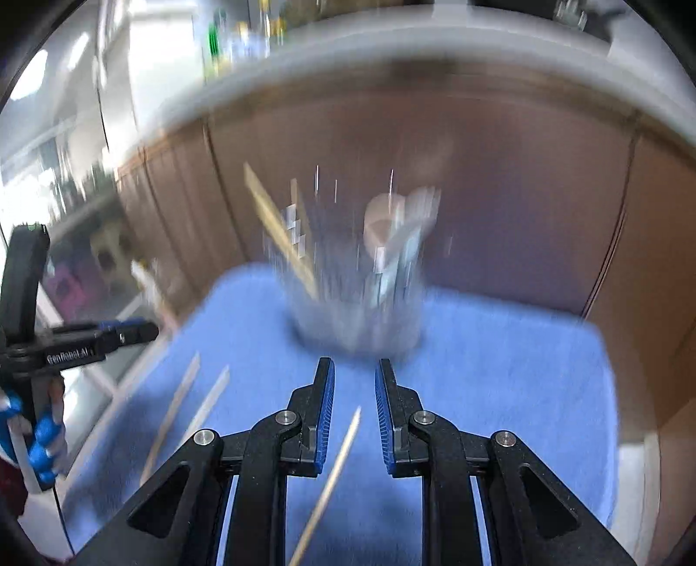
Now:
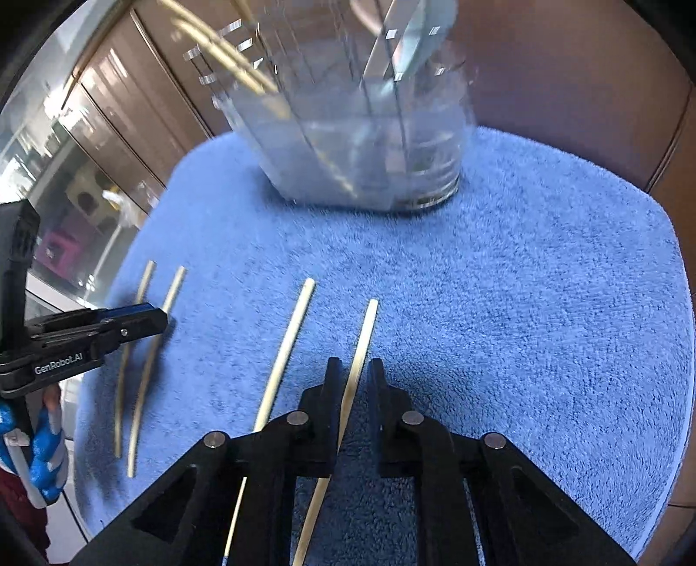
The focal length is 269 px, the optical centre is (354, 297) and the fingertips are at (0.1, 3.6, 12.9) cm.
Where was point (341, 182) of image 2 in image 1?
[344, 337]
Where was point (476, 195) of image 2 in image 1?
[431, 346]
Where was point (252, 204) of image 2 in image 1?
[283, 339]
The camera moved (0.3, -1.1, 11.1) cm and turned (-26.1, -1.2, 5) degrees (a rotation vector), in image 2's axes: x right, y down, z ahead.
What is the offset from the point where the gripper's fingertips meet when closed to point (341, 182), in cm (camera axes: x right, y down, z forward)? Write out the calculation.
Same point in image 1: (344, 337)
Lens distortion: too large to triangulate
Depth ≈ 15.6 cm
Right of the camera ≈ -0.8 cm
Down from the camera ≈ -7.1 cm
From the fingertips = (right, down, depth) - fingertips = (-0.8, -7.1, 15.6) - (0.1, 3.6, 12.9) = (-0.9, -10.7, 2.7) cm
Between the fingers? no
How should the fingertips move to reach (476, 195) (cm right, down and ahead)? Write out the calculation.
Same point in image 1: (431, 346)
Lens distortion: too large to triangulate
Depth ≈ 16.2 cm
Right of the camera ≈ 8.4 cm
Down from the camera ≈ -7.0 cm
From the fingertips = (right, down, depth) - fingertips = (8.4, -7.0, 16.2) - (0.1, 3.6, 12.9) = (8.3, -10.6, 3.3) cm
Between the fingers? no
